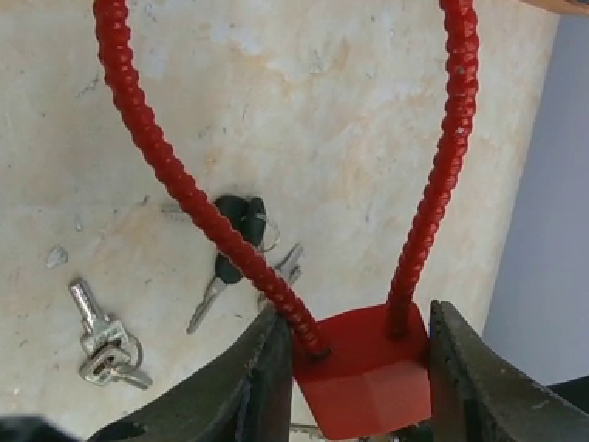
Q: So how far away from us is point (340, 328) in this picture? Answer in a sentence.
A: In camera coordinates, point (340, 328) has a depth of 14.7 cm.
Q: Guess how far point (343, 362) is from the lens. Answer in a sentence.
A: The camera is separated from point (343, 362) by 14.2 cm.
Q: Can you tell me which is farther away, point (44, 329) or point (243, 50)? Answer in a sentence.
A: When point (44, 329) and point (243, 50) are compared by camera distance, the farther is point (243, 50).
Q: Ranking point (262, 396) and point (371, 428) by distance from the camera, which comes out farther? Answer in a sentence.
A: Looking at point (262, 396) and point (371, 428), the one further back is point (371, 428).
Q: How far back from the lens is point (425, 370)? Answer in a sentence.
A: Point (425, 370) appears at a camera distance of 14.1 cm.
